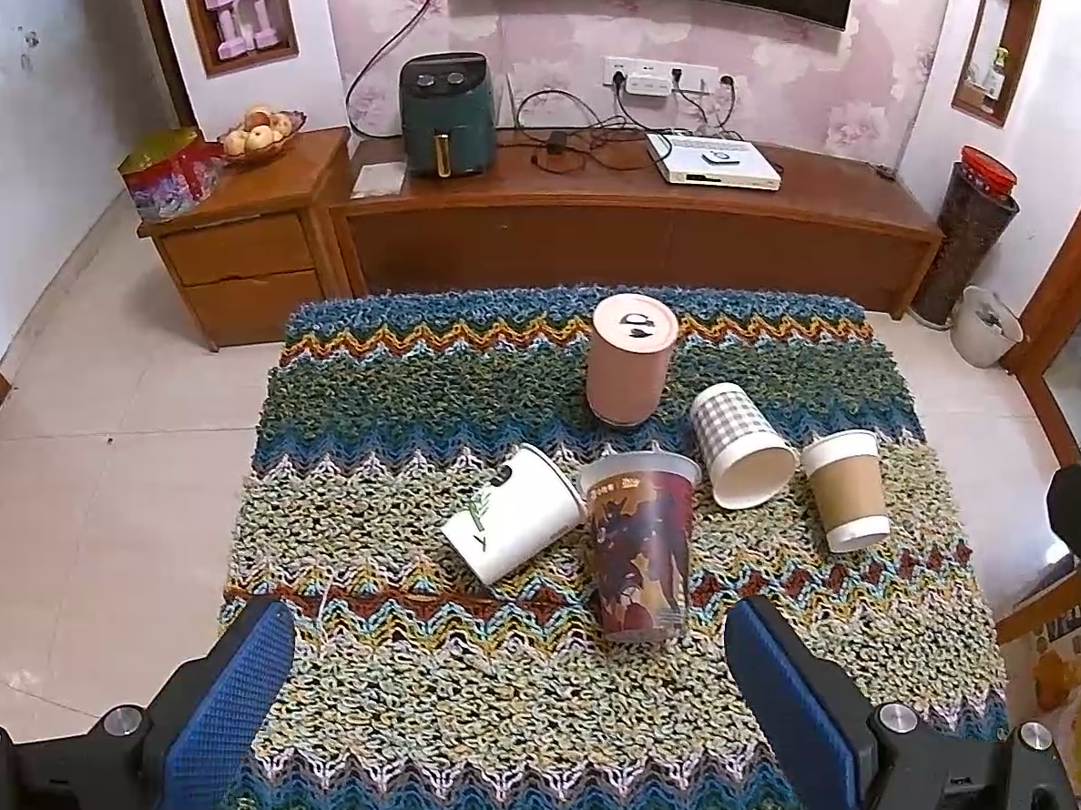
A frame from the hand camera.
the glossy printed cup near column 640, row 497 measured length (centimetres)	12
the white cup near column 529, row 505 measured length (centimetres)	9
the white cup near column 529, row 505 width, estimated (centimetres)	6
the glossy printed cup near column 640, row 497 grasp width (centimetres)	7
camera range to the glossy printed cup near column 640, row 497 (centimetres)	35
estimated depth of the white cup near column 529, row 505 (centimetres)	37
